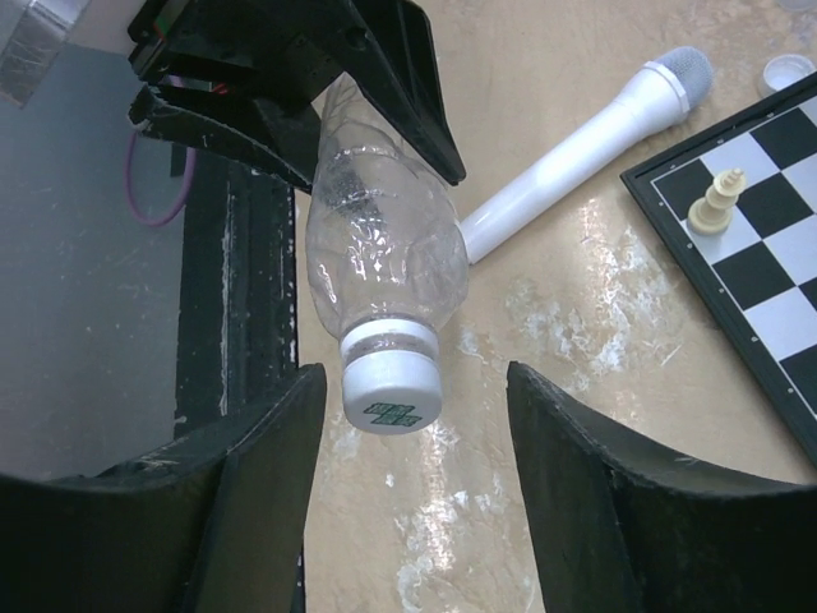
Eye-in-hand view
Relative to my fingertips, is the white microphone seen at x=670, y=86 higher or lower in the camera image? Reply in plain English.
In the camera image, the white microphone seen at x=670, y=86 appears higher than the fingertips.
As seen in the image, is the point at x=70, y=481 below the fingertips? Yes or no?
Yes.
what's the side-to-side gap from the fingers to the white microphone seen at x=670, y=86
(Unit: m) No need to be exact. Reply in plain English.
Lining my fingers up with the white microphone seen at x=670, y=86 takes a sideways move of 0.17m right.
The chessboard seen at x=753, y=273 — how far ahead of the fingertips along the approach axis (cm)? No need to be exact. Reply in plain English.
Looking down the gripper's axis, the fingertips are behind the chessboard seen at x=753, y=273 by 14cm.
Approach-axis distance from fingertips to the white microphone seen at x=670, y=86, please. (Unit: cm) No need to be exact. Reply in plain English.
Along the tool axis, the white microphone seen at x=670, y=86 sits beyond the tool tip by 25cm.
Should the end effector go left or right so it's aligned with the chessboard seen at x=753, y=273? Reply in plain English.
In the photo, the chessboard seen at x=753, y=273 is found to the right of the gripper.
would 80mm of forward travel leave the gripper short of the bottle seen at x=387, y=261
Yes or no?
No.
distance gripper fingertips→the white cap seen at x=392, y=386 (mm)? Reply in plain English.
Measured at the fingertips, my distance to the white cap seen at x=392, y=386 is 13mm.
